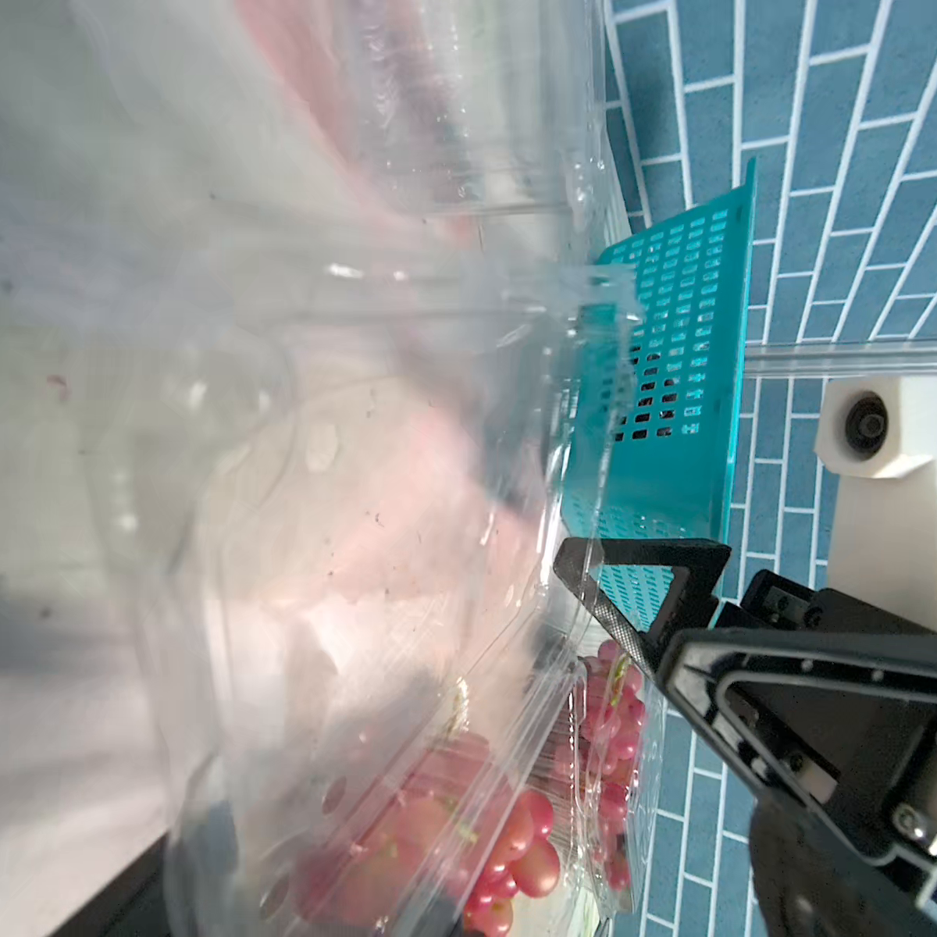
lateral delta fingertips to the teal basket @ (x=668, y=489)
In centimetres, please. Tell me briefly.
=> Just about 8.9 cm right.
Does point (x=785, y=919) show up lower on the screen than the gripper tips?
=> Yes.
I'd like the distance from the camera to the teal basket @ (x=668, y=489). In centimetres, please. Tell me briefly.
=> Close to 26.9 cm.
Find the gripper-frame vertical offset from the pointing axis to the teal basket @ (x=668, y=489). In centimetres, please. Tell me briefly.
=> Go 3.0 cm down.
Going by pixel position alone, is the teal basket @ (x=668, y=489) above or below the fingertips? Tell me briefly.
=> The teal basket @ (x=668, y=489) appears above the fingertips in the camera image.
